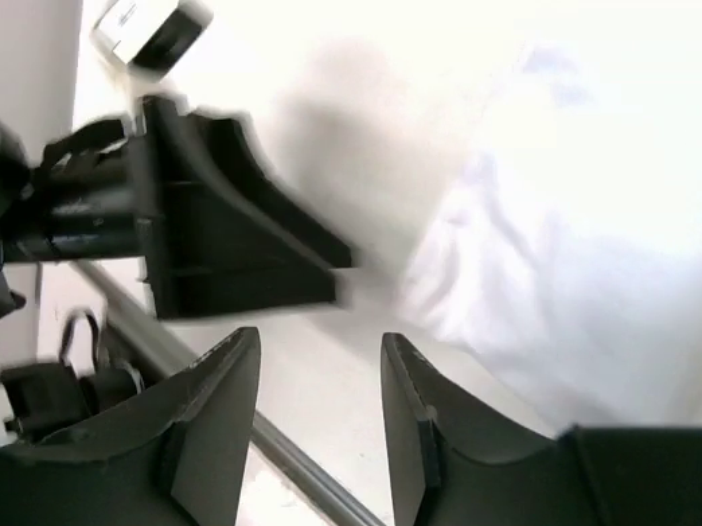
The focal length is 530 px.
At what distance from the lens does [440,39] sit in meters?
0.328

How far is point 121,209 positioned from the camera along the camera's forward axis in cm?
24.8

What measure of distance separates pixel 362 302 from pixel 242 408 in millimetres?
254

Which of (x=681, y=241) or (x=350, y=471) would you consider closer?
(x=681, y=241)

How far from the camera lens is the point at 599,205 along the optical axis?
27.8 cm

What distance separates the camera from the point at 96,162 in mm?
259

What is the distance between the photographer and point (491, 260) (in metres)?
0.313

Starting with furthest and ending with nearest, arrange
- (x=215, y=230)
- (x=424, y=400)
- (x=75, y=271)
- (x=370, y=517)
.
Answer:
(x=75, y=271) > (x=370, y=517) > (x=215, y=230) > (x=424, y=400)

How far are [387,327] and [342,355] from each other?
0.049 metres

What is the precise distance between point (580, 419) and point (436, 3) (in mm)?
259

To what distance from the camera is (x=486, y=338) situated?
0.317 m

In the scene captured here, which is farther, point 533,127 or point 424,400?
point 533,127

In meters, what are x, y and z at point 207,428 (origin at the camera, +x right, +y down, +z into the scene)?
(-0.025, 0.029, 0.089)

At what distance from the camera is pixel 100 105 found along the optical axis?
24.22 inches

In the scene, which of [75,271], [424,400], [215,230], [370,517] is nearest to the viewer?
[424,400]

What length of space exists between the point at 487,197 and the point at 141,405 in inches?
10.29

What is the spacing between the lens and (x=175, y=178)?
0.243 meters

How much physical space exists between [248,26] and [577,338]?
1.140ft

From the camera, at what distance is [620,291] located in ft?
0.894

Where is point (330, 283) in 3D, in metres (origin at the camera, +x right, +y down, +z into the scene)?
(-0.010, 0.010, 0.258)

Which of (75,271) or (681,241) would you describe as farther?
(75,271)

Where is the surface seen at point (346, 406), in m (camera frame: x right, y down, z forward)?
(-0.004, 0.108, 0.392)

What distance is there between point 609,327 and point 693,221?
0.213 feet
